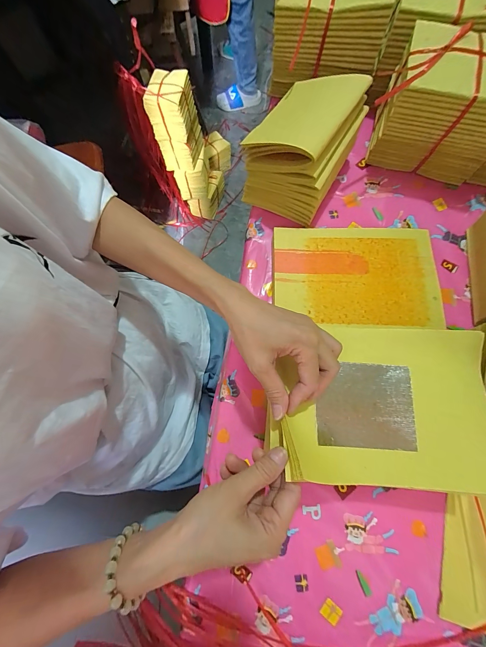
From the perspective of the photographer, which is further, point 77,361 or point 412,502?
point 412,502

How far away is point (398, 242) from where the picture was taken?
0.394 meters

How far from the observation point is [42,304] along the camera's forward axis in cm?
21.1

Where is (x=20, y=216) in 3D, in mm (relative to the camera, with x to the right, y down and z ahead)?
(-198, -95, 238)

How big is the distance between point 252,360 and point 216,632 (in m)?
0.306

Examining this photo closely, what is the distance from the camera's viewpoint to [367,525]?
322 millimetres

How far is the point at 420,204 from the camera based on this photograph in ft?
1.413

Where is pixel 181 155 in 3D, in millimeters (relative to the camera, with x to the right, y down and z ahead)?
(-233, -633, 1008)

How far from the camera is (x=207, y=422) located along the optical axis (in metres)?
0.517

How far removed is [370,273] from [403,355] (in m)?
0.137

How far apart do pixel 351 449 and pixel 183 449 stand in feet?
1.045

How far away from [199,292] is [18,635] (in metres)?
0.317

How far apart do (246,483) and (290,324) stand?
144 millimetres

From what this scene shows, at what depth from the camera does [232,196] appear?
1.348 m

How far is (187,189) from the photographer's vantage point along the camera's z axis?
113.6 centimetres

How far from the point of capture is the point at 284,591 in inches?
12.07

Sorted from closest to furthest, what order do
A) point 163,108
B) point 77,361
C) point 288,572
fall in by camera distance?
point 77,361 → point 288,572 → point 163,108

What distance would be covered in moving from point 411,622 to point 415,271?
0.418m

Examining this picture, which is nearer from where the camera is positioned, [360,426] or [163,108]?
[360,426]

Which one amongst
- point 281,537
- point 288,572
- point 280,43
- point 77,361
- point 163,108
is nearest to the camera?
point 281,537

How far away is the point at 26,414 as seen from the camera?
209 mm

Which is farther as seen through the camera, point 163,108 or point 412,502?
point 163,108

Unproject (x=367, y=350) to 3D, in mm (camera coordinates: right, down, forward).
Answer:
(141, 31, 304)
